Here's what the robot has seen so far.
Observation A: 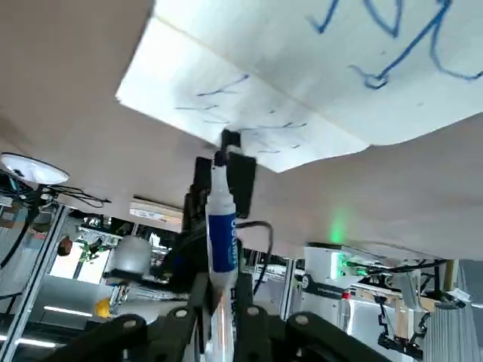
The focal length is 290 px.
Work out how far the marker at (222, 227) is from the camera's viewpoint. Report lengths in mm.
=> 138
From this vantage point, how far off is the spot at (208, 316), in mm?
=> 134
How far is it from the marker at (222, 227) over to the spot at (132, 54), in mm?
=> 176
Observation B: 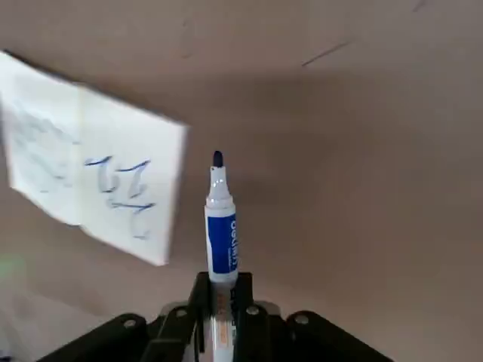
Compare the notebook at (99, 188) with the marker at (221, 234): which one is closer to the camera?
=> marker
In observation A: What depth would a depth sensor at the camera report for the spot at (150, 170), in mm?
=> 532
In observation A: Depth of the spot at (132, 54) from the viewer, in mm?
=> 233
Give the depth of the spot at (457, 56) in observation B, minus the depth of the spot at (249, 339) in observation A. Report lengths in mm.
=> 121
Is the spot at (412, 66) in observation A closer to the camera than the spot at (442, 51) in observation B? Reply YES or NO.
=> YES.
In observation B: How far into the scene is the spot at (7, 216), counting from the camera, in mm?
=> 511
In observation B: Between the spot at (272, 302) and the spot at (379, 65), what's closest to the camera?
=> spot at (379, 65)
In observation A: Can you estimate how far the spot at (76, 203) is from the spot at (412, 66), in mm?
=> 1266
